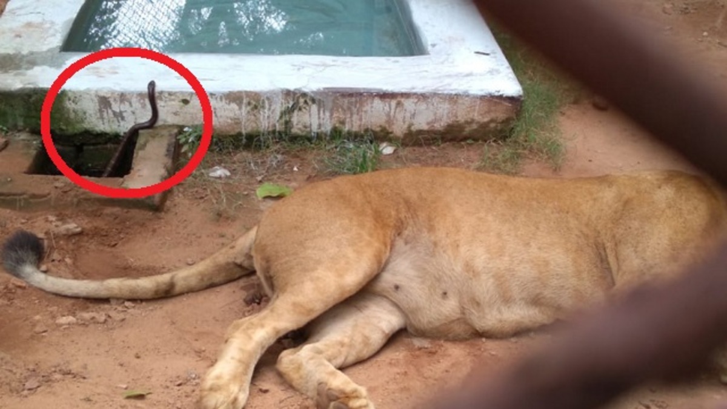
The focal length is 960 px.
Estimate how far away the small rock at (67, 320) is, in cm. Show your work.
Edge pixels: (55, 321), (77, 319)
Real size ≈ 9.3 cm
Size in the image = √((77 − 55)² + (321 − 319)²) = 22 px
Distance from the camera = focal length × real size / size in the image = 960 × 9.3 / 22 = 405.8 cm
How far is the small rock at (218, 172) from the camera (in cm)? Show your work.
Edge pixels: (207, 173), (230, 173)
Real size ≈ 12.5 cm
Size in the image = 230 − 207 = 23 px
Distance from the camera = focal length × real size / size in the image = 960 × 12.5 / 23 = 521.7 cm
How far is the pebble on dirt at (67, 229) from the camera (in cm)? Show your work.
Edge pixels: (53, 232), (82, 227)
Real size ≈ 14.2 cm
Size in the image = √((82 − 53)² + (232 − 227)²) = 29 px
Distance from the camera = focal length × real size / size in the image = 960 × 14.2 / 29 = 470.1 cm
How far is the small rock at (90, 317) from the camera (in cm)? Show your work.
Edge pixels: (77, 316), (107, 318)
Real size ≈ 13.0 cm
Size in the image = √((107 − 77)² + (318 − 316)²) = 30 px
Distance from the camera = focal length × real size / size in the image = 960 × 13.0 / 30 = 416.0 cm
